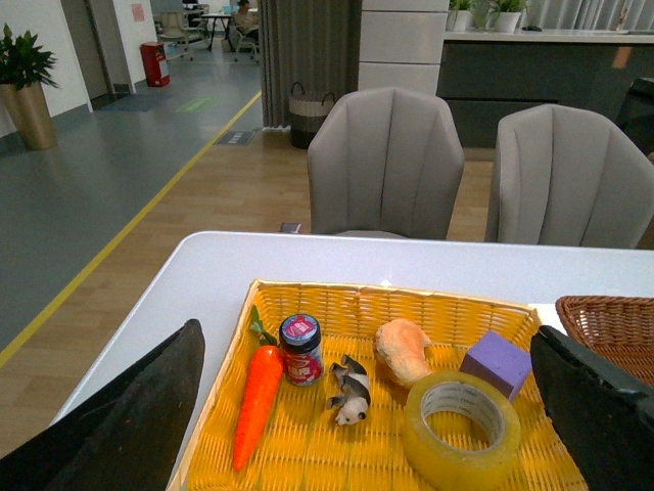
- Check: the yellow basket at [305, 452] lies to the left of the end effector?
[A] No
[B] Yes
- [B]
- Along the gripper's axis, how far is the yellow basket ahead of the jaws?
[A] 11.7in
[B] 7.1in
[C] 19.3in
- [B]
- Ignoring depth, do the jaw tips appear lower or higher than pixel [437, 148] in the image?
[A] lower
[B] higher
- [A]
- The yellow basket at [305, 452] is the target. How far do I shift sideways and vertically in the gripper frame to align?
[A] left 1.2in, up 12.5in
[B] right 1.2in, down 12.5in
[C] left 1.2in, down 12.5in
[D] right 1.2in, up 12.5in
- [C]
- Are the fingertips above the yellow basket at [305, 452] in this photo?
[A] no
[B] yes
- [B]
